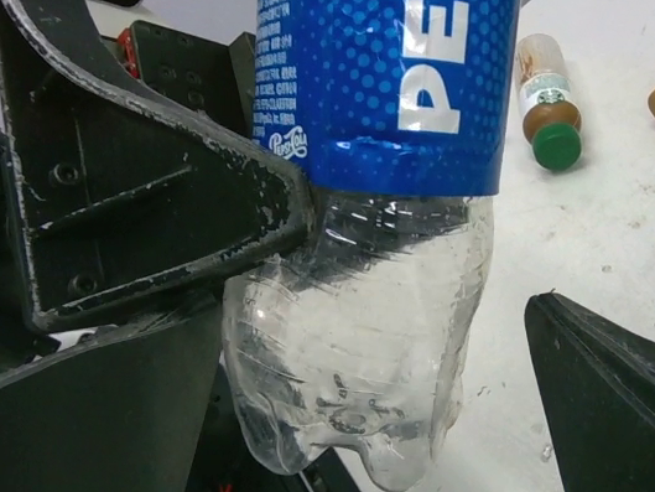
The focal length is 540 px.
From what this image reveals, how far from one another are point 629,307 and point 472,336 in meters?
0.11

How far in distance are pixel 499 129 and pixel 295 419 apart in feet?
0.23

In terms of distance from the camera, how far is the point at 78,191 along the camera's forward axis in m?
0.15

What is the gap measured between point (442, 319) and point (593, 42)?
586 mm

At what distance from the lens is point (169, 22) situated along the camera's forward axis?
56.0cm

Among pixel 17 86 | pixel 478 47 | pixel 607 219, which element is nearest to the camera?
pixel 478 47

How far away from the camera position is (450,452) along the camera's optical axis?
35.7 cm

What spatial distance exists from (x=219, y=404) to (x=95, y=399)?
0.36 m

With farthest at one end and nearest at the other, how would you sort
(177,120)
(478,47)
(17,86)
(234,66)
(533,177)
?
(533,177) > (234,66) > (17,86) > (177,120) > (478,47)

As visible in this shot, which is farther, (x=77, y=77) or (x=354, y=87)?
(x=77, y=77)

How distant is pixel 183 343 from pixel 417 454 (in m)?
0.06

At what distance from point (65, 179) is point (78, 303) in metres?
0.04

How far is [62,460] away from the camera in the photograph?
0.08m

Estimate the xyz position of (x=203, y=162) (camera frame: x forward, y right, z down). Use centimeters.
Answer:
(11.8, -2.6, -1.8)

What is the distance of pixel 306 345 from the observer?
10.7cm

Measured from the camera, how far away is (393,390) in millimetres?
105

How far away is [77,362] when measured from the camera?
9.5 cm

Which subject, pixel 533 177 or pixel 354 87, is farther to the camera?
pixel 533 177

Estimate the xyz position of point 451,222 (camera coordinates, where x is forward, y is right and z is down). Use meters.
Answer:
(0.100, 0.023, -0.004)

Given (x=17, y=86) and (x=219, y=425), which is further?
(x=219, y=425)

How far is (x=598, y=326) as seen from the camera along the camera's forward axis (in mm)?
107

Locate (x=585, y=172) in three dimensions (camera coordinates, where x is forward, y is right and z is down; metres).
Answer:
(0.452, 0.228, -0.065)

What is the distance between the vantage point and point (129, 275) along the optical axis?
0.14 m
